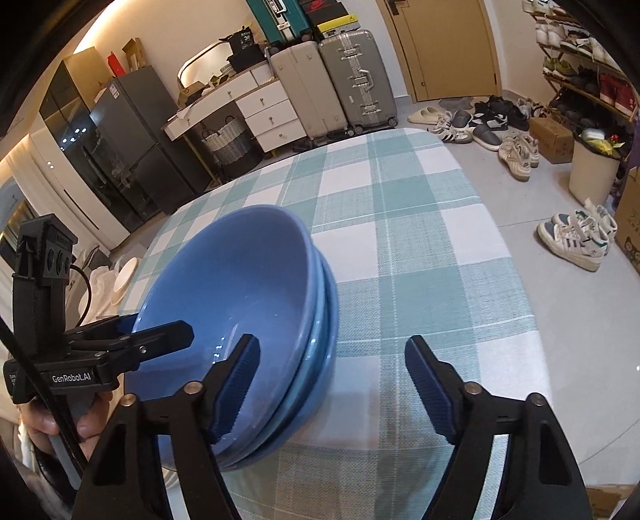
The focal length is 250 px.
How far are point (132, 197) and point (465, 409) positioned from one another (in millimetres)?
3310

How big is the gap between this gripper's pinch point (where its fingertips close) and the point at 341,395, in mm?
82

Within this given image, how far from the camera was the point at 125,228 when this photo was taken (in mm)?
2439

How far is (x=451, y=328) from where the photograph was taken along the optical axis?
18.2 centimetres

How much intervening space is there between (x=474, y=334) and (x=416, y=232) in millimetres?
130

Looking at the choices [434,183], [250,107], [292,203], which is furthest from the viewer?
[250,107]

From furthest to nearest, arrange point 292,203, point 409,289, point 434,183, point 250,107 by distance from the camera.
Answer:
1. point 250,107
2. point 292,203
3. point 434,183
4. point 409,289

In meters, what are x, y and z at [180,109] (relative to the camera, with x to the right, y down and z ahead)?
(-1.317, -1.447, 1.464)

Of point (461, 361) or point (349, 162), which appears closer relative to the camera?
point (461, 361)

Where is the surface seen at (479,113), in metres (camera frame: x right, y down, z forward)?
(1.091, -1.200, 1.263)

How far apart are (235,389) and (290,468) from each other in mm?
142

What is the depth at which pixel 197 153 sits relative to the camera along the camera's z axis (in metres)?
1.88

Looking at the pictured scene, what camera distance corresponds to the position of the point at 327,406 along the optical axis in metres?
0.18

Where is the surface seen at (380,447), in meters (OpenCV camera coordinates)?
(0.036, 0.127, 0.147)

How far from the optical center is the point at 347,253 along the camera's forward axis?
0.28 m

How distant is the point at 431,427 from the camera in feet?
0.47

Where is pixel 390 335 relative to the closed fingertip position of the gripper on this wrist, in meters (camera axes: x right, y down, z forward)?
(0.049, 0.015, 0.070)

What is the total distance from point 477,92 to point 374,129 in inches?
53.15

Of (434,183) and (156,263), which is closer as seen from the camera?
(434,183)

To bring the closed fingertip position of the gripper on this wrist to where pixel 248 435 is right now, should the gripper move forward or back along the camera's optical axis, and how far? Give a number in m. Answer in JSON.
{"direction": "back", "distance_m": 0.048}

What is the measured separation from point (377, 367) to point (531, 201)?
1108mm

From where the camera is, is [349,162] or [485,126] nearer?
[349,162]

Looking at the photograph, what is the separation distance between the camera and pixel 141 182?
183.9 centimetres

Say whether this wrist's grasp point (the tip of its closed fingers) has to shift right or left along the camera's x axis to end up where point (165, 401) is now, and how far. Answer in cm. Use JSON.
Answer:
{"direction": "left", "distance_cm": 5.6}

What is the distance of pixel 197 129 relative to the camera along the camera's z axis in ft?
5.92

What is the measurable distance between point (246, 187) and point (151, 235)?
2414 mm

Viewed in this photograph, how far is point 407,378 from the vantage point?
172mm
